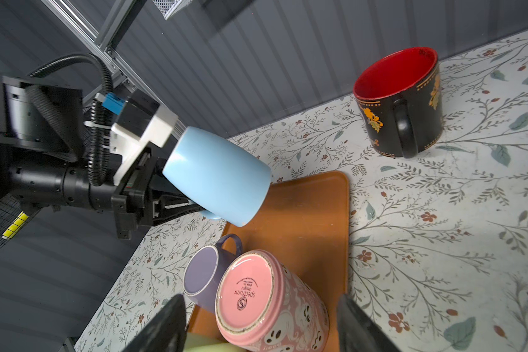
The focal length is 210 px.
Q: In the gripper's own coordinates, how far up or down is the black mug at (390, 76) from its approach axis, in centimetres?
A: For the arm to point straight at the black mug at (390, 76), its up/down shift in the gripper's own frame is 7.9 cm up.
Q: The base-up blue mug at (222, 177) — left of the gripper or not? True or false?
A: true
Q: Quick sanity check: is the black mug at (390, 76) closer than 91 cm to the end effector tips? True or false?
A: true
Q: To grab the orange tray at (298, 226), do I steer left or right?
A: I'd say right.
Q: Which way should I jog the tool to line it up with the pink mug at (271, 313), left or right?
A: The answer is right.
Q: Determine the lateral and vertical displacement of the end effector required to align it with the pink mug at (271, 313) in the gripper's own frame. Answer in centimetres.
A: In the gripper's own frame, pointing the fingers straight at the pink mug at (271, 313) calls for a shift of 1.0 cm right and 9.2 cm down.
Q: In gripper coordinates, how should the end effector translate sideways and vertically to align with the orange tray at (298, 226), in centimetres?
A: The gripper should go 6.8 cm right and 14.1 cm down.
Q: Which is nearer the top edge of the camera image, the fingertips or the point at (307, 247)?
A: The point at (307, 247) is nearer the top of the camera image than the fingertips.
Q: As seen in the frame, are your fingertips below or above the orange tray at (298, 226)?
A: In the frame, the fingertips are below the orange tray at (298, 226).
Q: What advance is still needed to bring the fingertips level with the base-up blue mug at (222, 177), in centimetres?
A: 14.0 cm forward.
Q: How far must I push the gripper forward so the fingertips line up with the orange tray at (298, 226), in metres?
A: Estimated 0.239 m.
